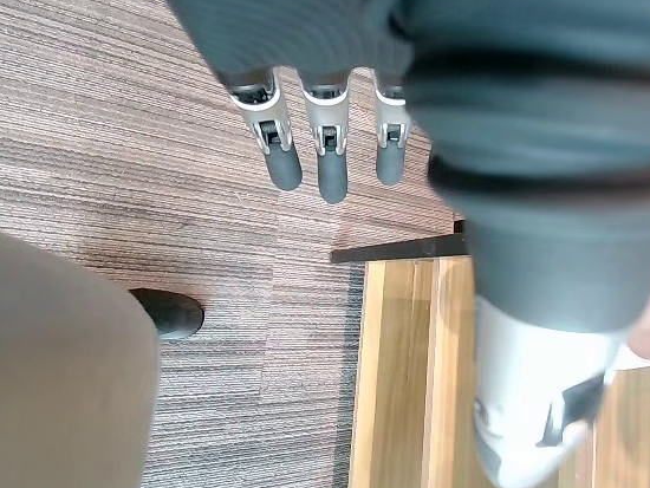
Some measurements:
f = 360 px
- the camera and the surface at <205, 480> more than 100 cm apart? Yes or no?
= no
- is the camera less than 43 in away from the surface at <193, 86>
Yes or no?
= yes
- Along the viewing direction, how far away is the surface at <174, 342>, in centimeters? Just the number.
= 53.8
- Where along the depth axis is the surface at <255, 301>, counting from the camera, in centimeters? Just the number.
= 58.6
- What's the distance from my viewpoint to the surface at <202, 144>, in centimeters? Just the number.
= 56.7
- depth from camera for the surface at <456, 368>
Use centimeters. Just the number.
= 37.5
